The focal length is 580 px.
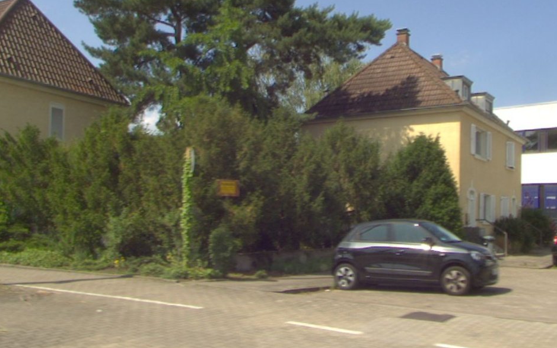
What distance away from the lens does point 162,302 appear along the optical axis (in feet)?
28.9

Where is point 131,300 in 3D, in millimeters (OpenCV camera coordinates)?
(-2288, 1892, 9012)

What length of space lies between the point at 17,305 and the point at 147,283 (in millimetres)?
3054

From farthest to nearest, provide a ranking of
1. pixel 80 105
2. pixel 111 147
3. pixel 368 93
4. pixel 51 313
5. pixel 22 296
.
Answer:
pixel 368 93 → pixel 80 105 → pixel 111 147 → pixel 22 296 → pixel 51 313

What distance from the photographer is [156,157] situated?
49.4 feet

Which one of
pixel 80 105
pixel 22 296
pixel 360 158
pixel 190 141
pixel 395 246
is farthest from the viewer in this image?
pixel 80 105

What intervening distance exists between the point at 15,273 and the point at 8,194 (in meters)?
6.06

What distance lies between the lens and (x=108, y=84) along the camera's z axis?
26276 millimetres

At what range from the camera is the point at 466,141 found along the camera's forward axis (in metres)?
25.9

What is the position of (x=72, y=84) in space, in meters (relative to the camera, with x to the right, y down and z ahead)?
(-8.48, -3.54, 24.29)

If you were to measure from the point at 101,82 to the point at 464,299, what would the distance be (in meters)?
19.7

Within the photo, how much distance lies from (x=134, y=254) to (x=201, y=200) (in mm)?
2469

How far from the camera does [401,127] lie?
87.7ft

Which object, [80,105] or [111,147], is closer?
[111,147]

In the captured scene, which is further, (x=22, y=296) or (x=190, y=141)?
(x=190, y=141)

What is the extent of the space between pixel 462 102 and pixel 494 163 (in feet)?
17.4

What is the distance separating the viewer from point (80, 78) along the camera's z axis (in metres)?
24.9

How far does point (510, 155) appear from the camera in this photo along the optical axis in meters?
32.1

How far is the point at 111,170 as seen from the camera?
53.8 ft

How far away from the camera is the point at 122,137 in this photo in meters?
16.2

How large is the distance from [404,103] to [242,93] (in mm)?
8653

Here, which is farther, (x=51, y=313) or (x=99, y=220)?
(x=99, y=220)

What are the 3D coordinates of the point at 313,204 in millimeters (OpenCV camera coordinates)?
(1053, 889, 17575)
